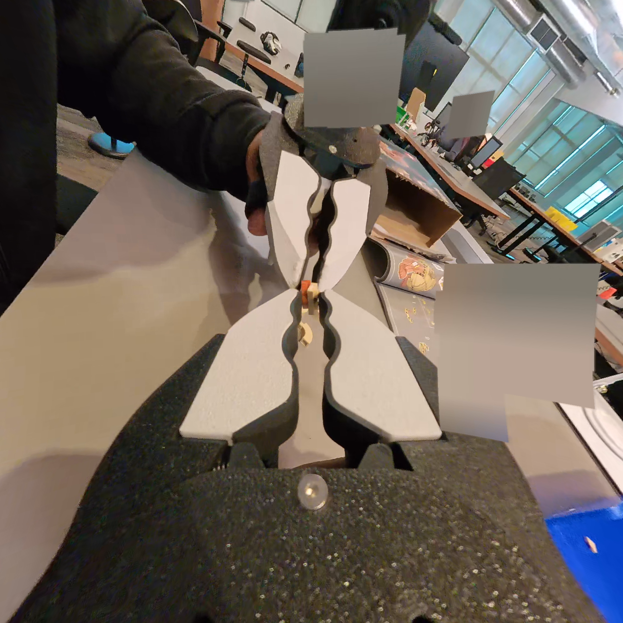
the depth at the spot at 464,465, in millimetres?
about 58 millimetres
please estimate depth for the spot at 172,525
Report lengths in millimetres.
about 45 millimetres
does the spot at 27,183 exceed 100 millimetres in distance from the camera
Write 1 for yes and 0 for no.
1
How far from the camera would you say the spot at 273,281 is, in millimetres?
about 263 millimetres
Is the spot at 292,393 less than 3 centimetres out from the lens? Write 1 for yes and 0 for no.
0
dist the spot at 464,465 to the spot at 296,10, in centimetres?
about 692.6 centimetres
